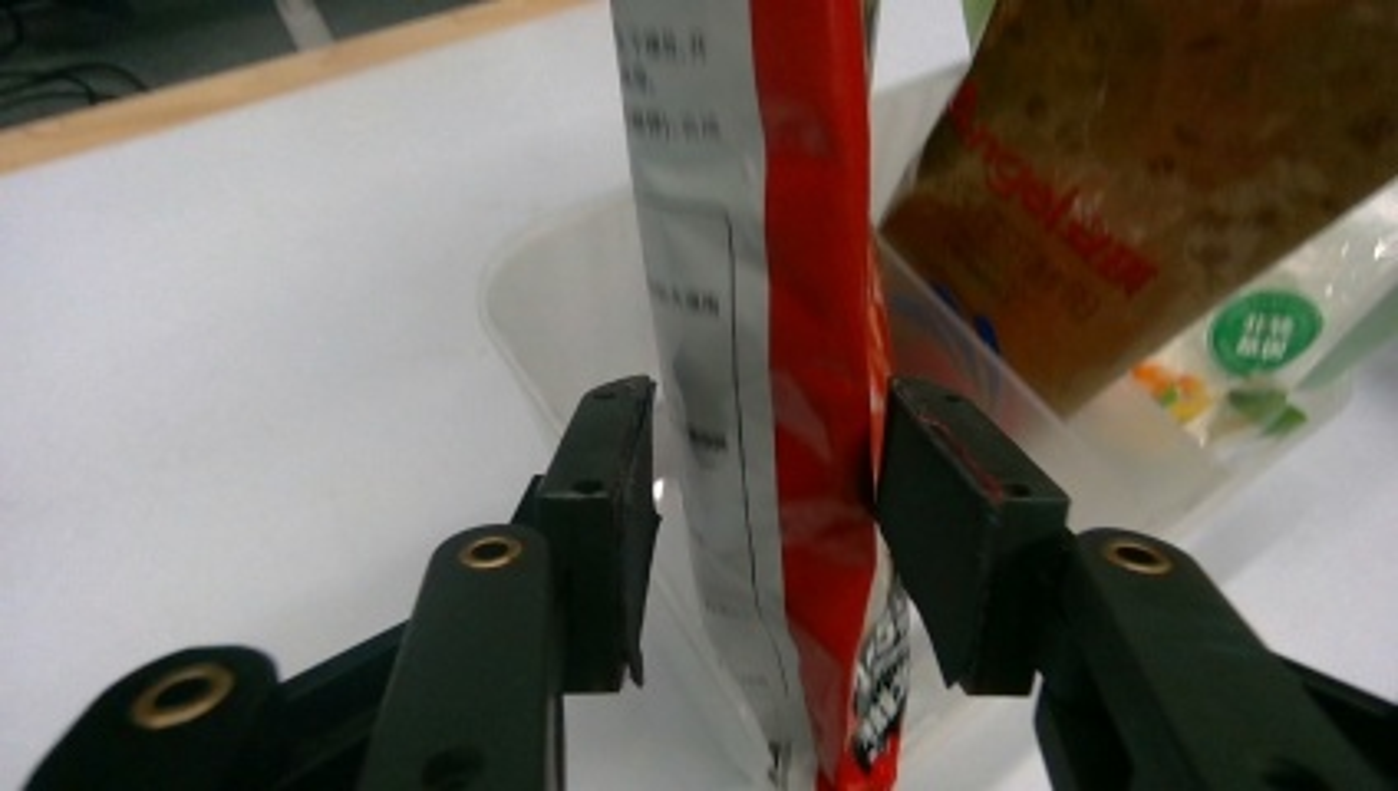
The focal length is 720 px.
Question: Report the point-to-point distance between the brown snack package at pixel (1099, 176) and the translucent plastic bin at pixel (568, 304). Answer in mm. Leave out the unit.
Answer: 129

